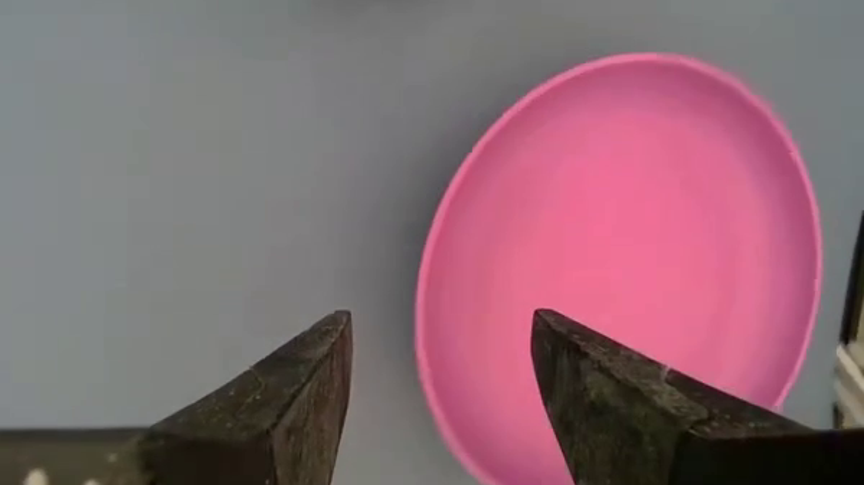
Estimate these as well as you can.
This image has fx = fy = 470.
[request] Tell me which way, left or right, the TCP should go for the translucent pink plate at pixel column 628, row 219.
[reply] Looks like right.
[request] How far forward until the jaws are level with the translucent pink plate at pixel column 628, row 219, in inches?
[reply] About 4.1 inches.
